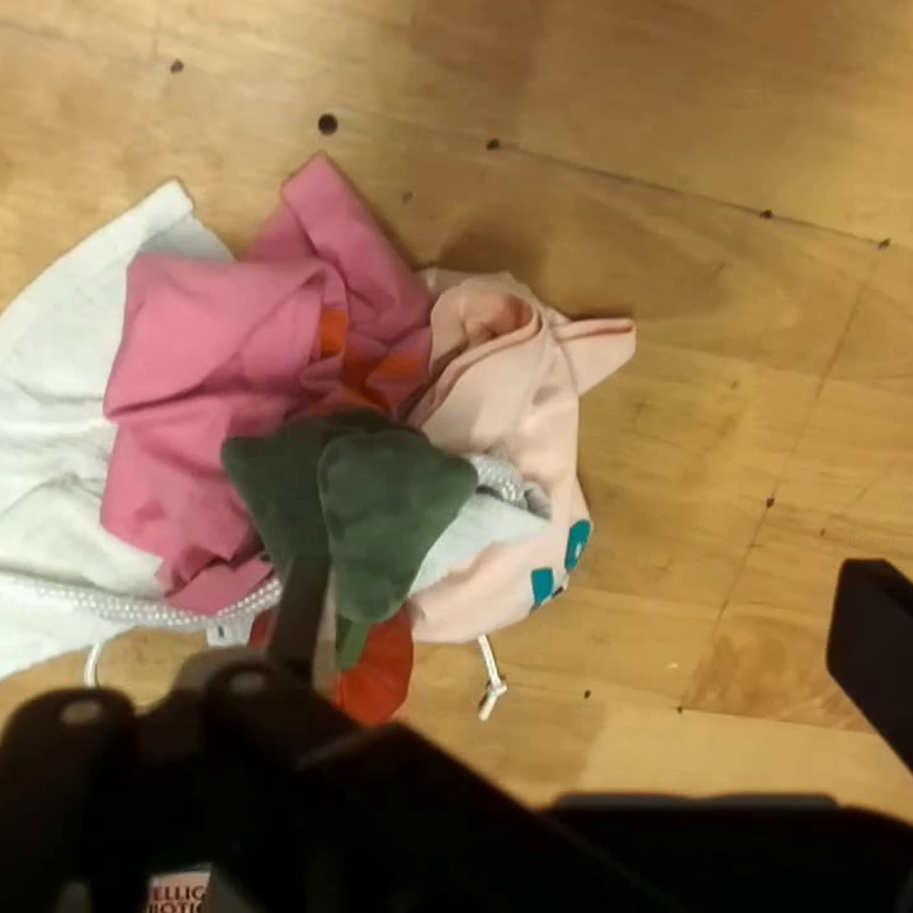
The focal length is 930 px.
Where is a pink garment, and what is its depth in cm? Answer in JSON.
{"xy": [280, 334], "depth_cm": 42.1}
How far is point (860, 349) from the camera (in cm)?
50.6
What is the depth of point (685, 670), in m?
0.58
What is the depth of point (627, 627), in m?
0.56
